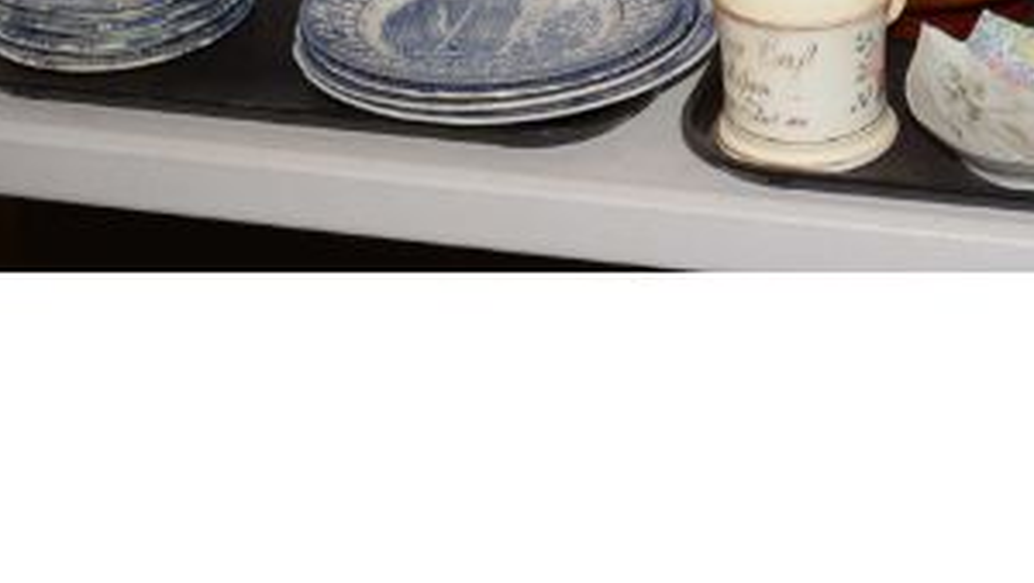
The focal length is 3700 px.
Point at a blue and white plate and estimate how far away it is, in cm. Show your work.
Location: (518, 112)
Edges: (315, 87), (711, 50)
Size in the image = sqrt((711 - 315)^2 + (87 - 50)^2) = 398 px
True size ≈ 23.1 cm
Depth = focal length * true size / size in the image = 3700 * 23.1 / 398 = 214.7 cm
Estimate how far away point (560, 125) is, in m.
2.108
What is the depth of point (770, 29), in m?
2.020
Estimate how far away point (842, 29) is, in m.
2.018
